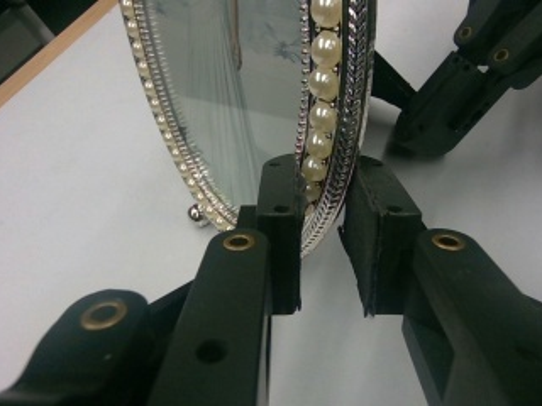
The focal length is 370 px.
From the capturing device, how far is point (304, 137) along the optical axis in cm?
9.6

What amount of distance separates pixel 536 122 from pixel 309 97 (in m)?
0.139

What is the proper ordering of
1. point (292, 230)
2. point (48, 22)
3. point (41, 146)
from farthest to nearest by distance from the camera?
point (48, 22)
point (41, 146)
point (292, 230)

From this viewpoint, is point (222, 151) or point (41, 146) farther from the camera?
point (41, 146)

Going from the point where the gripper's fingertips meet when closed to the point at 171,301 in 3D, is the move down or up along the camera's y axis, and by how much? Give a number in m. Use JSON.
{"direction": "down", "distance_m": 0.024}

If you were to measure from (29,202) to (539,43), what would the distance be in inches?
11.26

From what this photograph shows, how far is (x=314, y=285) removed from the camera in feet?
0.511

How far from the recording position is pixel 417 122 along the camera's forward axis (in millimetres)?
150

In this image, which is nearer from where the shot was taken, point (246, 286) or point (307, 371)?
point (246, 286)

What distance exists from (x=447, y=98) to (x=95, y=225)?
19.4cm

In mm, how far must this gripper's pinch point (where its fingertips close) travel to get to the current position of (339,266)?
62

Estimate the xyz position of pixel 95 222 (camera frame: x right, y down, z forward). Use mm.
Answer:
(-101, 11, 220)

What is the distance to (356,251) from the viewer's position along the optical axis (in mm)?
96

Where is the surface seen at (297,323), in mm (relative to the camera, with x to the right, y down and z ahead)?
(11, 49, 148)

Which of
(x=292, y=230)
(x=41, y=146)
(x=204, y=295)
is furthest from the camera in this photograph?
(x=41, y=146)

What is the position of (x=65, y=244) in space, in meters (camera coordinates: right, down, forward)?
(-0.116, 0.024, 0.216)

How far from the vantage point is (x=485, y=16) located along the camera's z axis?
0.128 meters

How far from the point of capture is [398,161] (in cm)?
17.8

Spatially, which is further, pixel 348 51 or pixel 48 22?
pixel 48 22

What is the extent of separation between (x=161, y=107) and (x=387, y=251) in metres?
0.117

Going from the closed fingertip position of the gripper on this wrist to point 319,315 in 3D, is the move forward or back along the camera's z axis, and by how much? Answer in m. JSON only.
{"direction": "forward", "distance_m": 0.040}

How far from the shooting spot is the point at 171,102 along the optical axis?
0.510ft

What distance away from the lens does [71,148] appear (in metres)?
0.274

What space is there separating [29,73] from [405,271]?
47.2cm

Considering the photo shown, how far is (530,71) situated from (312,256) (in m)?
0.109

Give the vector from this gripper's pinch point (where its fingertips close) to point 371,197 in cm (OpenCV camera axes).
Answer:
(1.1, 0.3, -2.0)

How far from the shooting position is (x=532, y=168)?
15.3 cm
